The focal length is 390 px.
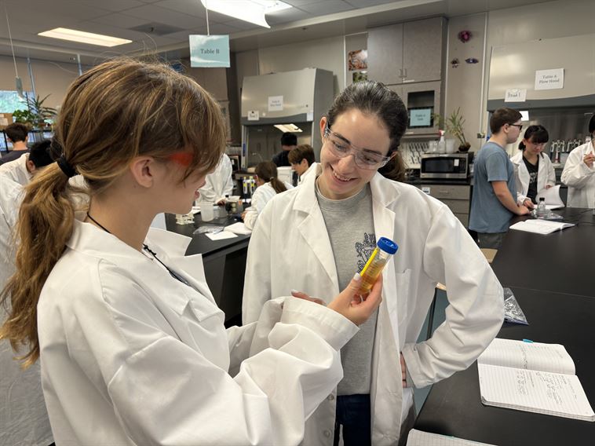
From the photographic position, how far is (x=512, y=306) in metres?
1.53

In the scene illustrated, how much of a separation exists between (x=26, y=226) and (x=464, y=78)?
5.47 m

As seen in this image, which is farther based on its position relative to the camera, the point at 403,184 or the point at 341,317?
the point at 403,184

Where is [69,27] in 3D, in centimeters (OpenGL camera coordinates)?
(-286, 246, -491)

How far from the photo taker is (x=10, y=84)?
6484mm

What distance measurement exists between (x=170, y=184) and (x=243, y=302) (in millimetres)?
650

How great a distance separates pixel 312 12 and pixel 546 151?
328 centimetres

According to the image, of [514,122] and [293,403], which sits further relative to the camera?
[514,122]

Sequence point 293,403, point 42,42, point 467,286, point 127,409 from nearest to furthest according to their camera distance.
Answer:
point 127,409, point 293,403, point 467,286, point 42,42

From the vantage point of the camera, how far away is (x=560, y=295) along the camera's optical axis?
1.66 meters

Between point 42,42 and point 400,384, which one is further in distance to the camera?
point 42,42

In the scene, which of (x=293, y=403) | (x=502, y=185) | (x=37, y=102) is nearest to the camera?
(x=293, y=403)

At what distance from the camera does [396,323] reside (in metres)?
1.10

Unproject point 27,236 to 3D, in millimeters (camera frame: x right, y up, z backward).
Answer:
(-482, -25, -700)

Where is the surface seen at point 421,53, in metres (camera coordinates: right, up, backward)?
(1.54, 2.12, -4.87)

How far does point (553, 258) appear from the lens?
2.18m

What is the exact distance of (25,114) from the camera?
418cm

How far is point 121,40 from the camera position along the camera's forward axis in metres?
5.67

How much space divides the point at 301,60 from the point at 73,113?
6056 millimetres

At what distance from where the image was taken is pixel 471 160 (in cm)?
475

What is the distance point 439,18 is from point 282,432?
17.3 ft

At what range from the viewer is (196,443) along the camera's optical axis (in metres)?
0.59

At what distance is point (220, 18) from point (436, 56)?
2.66 meters
